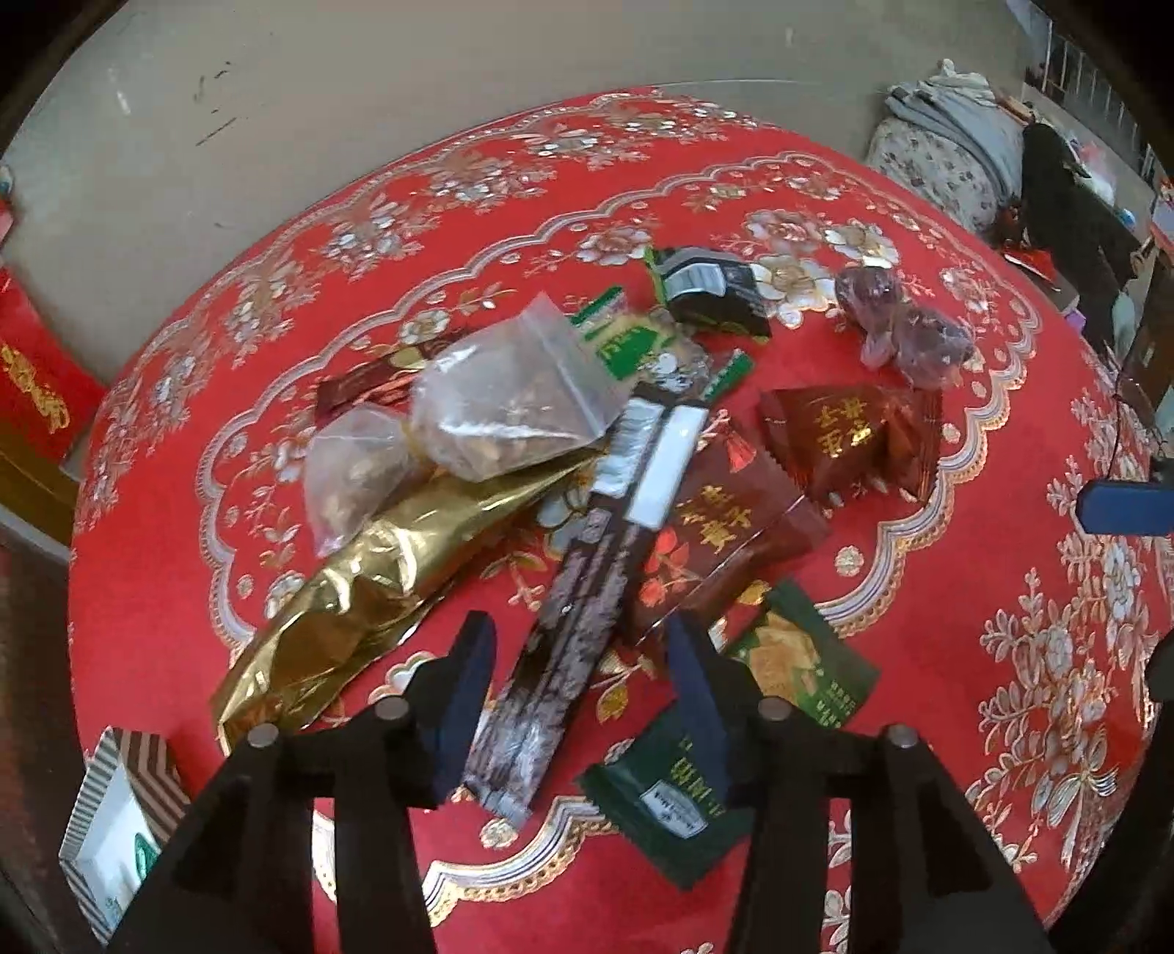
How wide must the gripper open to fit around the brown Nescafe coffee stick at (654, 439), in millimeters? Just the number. 21
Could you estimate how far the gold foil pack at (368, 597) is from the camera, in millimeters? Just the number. 130
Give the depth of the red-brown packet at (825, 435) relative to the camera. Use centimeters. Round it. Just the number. 14
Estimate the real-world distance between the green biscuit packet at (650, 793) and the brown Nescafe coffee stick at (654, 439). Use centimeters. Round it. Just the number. 10
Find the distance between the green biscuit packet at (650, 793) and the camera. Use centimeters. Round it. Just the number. 11
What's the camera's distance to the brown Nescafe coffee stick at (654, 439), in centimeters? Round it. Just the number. 13
